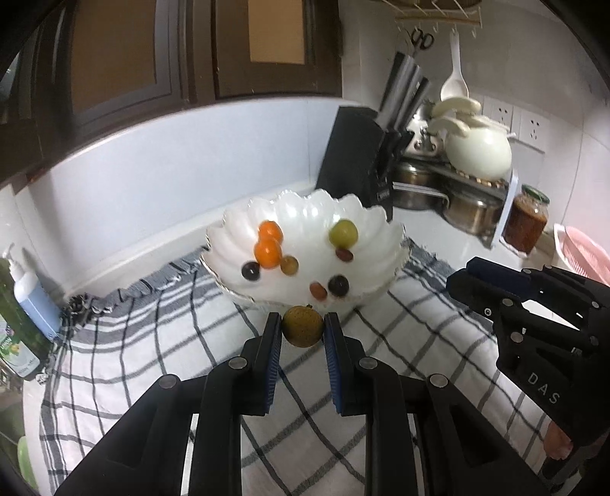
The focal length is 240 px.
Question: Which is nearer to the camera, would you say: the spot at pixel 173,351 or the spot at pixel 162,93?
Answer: That's the spot at pixel 173,351.

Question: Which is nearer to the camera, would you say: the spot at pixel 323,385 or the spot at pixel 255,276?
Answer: That's the spot at pixel 323,385.

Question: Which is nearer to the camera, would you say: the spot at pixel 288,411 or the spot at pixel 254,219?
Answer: That's the spot at pixel 288,411.

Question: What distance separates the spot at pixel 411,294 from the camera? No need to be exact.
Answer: Roughly 30 cm.

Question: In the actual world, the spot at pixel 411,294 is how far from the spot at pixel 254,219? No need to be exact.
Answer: roughly 28 cm

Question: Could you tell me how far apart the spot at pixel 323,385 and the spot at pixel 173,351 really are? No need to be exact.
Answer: My estimate is 18 cm.

